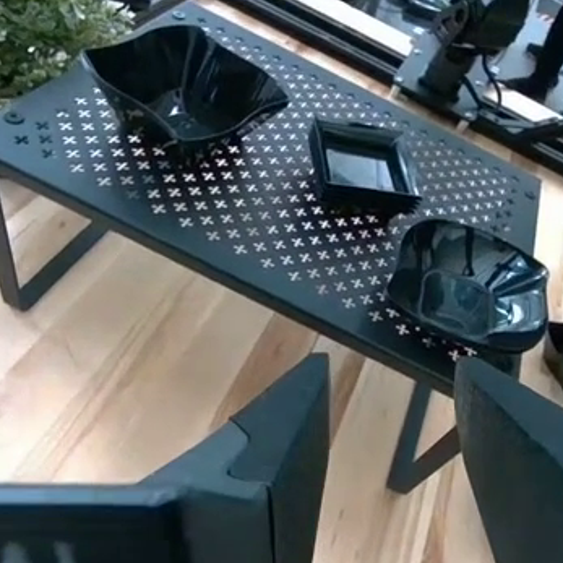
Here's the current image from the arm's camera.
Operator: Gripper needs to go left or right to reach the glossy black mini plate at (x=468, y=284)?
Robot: Right
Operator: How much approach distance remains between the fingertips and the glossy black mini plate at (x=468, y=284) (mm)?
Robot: 187 mm
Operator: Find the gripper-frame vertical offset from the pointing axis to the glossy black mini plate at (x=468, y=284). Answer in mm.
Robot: 43 mm down
